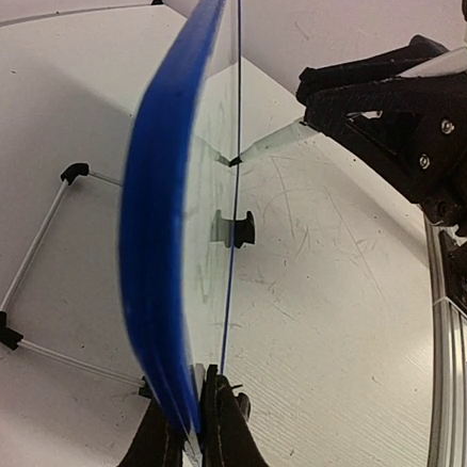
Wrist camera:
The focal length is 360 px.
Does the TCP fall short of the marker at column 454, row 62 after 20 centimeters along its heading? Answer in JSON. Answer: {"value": false}
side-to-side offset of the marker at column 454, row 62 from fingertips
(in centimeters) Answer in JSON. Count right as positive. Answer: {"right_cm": 11.7}
